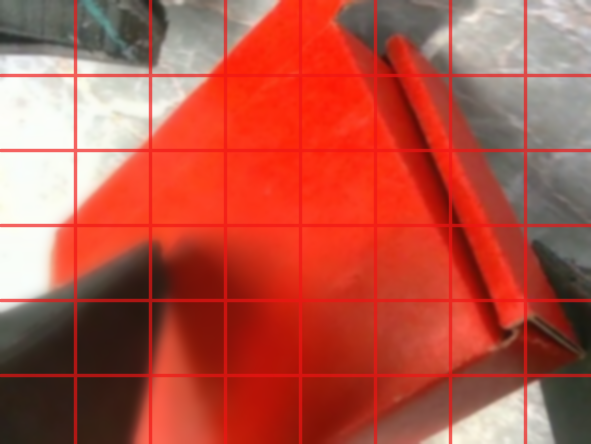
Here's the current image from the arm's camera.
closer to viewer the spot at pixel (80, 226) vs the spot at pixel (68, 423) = The spot at pixel (68, 423)
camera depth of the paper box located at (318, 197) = 12.6 cm
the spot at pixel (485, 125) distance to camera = 15.5 cm
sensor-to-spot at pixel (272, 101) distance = 14.3 cm
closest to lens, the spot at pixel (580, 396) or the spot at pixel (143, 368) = The spot at pixel (580, 396)
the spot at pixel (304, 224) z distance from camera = 12.7 cm
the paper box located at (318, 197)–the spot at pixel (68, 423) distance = 6.0 cm
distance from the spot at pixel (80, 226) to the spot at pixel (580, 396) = 14.8 cm
